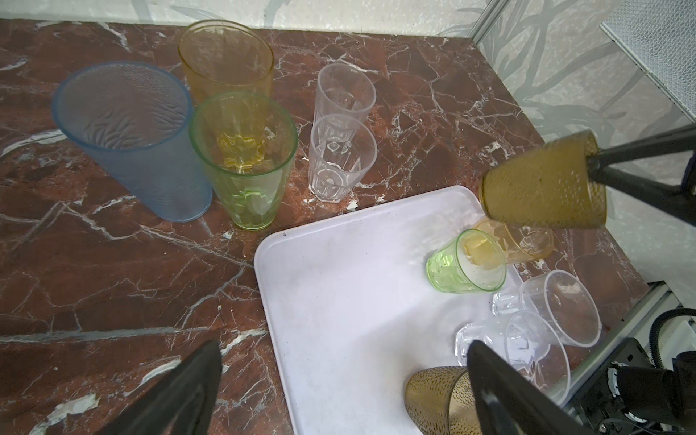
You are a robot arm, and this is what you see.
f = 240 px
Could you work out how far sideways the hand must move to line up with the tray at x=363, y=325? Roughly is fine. 0.02 metres right
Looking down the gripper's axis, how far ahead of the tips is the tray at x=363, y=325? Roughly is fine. 0.15 metres
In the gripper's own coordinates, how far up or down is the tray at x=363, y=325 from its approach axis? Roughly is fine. 0.16 metres down
